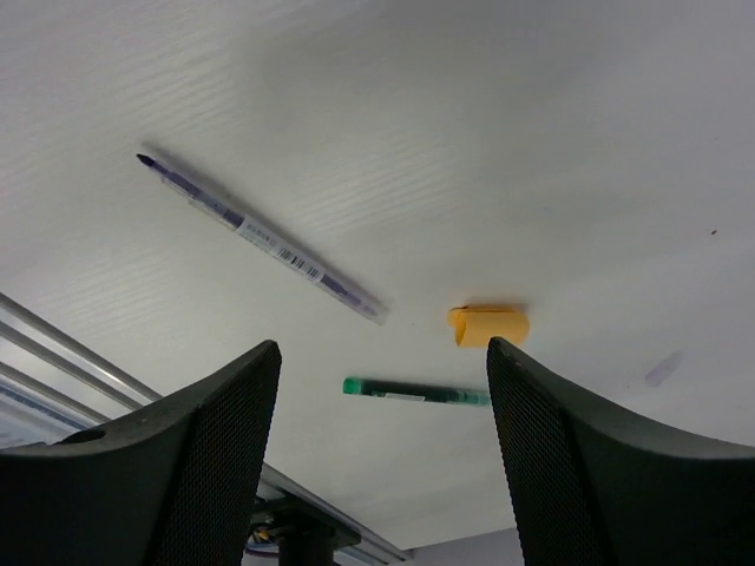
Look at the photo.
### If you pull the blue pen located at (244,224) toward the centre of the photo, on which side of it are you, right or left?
Right.

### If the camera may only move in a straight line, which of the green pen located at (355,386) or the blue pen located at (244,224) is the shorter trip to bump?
The blue pen.

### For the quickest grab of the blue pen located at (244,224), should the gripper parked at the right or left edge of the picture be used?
Left.

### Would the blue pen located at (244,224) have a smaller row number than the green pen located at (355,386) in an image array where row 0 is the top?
Yes.

